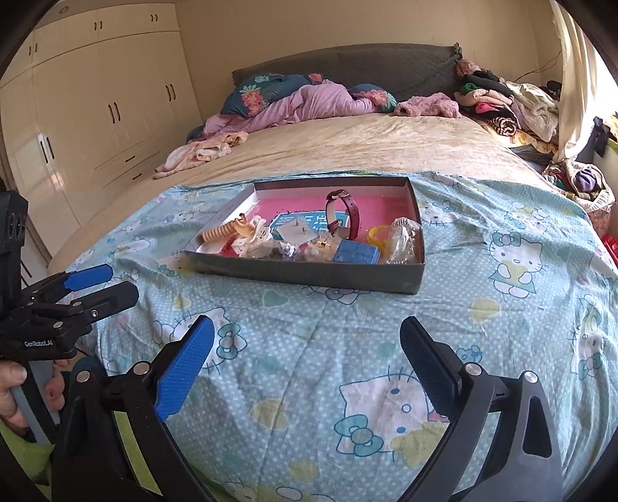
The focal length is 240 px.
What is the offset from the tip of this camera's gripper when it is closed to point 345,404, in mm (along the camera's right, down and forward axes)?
(29, 83, 31)

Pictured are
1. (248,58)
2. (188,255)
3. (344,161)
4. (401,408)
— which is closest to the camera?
(401,408)

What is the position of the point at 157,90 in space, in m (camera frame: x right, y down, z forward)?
(-1.644, -1.786, 1.742)

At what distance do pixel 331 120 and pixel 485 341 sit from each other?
1372 millimetres

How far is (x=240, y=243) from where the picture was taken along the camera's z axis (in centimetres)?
30.3

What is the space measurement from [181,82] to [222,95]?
0.60m

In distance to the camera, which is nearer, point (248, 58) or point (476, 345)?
point (476, 345)

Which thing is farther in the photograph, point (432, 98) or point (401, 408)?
point (432, 98)

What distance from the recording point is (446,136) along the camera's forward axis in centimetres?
73.0

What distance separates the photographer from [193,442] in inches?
5.93

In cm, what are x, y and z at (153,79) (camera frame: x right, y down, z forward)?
(-167.7, -190.7, 163.8)

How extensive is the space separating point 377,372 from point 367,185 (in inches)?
12.37

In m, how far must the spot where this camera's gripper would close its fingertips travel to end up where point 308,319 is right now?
0.11

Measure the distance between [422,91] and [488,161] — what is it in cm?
143.3

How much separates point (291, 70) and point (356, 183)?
199.8cm

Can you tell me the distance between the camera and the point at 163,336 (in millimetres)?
226

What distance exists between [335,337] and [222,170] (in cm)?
71.2

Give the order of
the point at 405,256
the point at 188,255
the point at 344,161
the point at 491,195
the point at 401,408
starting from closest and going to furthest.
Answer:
1. the point at 401,408
2. the point at 405,256
3. the point at 188,255
4. the point at 491,195
5. the point at 344,161

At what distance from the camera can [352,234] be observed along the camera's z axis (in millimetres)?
290

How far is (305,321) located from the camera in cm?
23.1

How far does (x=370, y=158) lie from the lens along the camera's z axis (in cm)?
58.2

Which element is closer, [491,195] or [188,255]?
[188,255]

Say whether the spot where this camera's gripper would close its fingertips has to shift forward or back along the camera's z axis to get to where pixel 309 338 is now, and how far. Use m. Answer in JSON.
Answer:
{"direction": "forward", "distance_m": 0.087}

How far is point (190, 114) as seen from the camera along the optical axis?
2.30 metres

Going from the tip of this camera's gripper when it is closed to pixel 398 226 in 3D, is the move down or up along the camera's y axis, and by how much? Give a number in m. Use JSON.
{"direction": "up", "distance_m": 0.067}

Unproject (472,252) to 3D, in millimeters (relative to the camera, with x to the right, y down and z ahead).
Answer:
(206, -2, 242)

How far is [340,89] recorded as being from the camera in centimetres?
128.0
